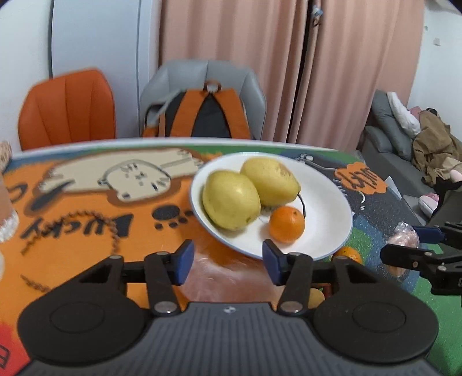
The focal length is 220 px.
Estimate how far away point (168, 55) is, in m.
1.158
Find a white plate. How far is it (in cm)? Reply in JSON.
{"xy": [329, 218], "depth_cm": 25.8}
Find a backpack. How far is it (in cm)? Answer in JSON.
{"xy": [198, 112], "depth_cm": 66.0}
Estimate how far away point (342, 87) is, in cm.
142.6
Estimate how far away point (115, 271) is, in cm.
7.7
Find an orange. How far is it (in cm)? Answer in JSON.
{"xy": [286, 225], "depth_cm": 22.1}
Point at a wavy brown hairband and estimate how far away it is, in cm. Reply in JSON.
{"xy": [79, 213], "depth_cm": 24.2}
